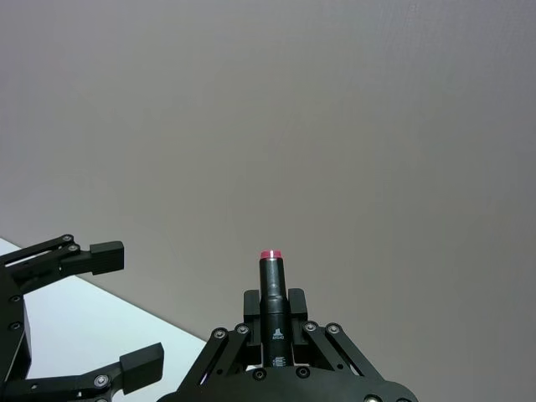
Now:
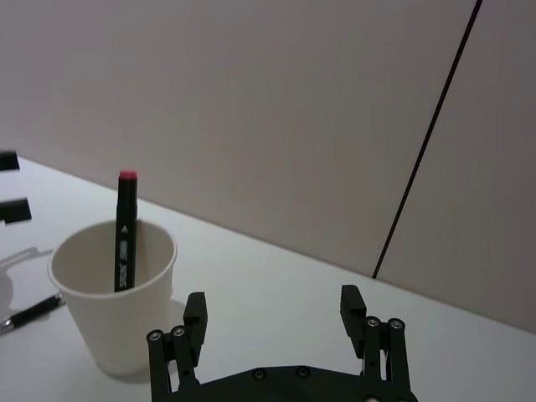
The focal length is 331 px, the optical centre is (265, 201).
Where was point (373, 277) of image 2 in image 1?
out of view
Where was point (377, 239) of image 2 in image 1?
out of view
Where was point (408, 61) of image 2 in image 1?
out of view
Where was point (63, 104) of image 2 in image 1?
[132, 214]
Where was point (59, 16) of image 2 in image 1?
[157, 122]
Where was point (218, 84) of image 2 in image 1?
[357, 218]
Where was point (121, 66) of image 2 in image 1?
[221, 182]
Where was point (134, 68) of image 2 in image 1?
[239, 186]
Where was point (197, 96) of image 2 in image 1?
[321, 229]
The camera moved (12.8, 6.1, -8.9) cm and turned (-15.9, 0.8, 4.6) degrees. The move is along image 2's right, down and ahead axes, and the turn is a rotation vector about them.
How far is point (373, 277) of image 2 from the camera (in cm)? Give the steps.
In image 1: out of view, so can't triangulate
Depth by eye ≈ 41.2 cm
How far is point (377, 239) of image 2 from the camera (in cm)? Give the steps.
In image 1: out of view, so can't triangulate
Depth by eye ≈ 38.4 cm
